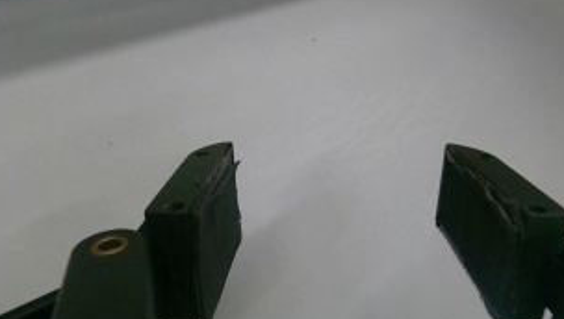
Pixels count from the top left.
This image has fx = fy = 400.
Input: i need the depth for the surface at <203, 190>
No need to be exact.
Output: The surface at <203, 190> sits 3 inches from the camera.
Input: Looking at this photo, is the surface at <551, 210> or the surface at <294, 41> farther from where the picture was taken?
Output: Seen from the camera, of the surface at <551, 210> and the surface at <294, 41> the further one is the surface at <294, 41>.
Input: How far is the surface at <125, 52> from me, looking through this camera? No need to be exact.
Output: Looking through the camera, the surface at <125, 52> is about 7 inches away.
